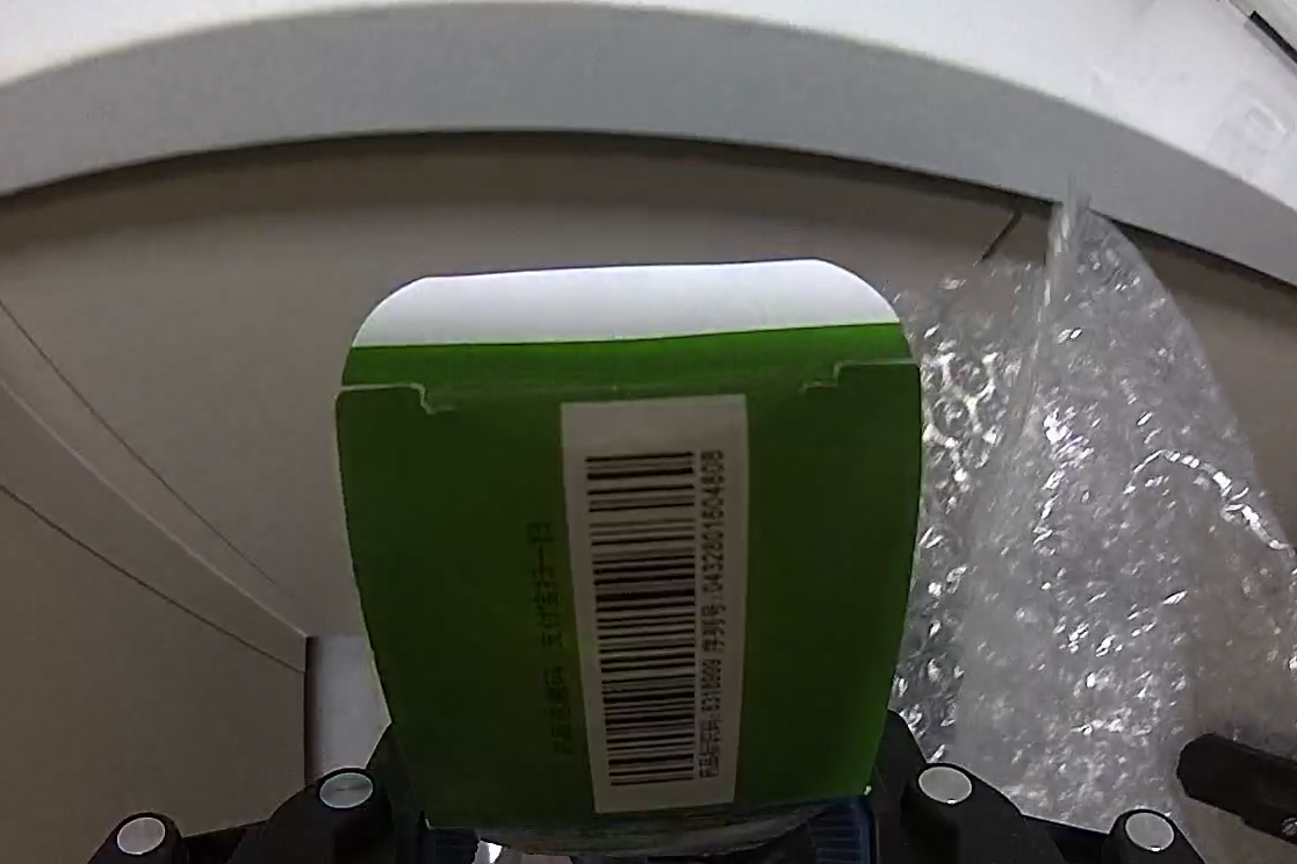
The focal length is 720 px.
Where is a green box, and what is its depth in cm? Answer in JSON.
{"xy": [632, 501], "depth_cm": 5.5}
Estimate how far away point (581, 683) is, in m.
0.061
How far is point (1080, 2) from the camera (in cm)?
19.1
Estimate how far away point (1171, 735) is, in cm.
13.6
